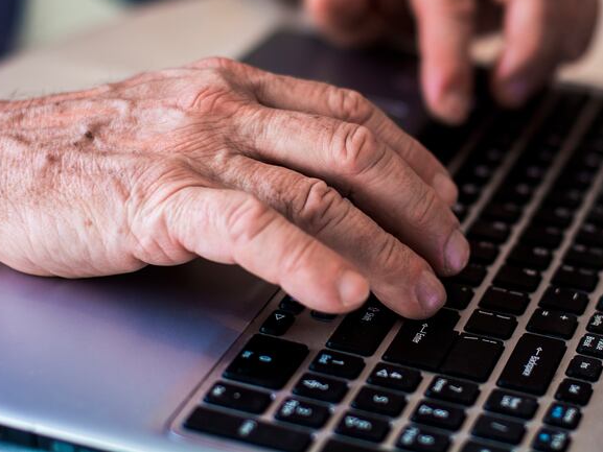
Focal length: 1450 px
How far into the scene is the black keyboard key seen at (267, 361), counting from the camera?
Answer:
approximately 40.3 centimeters
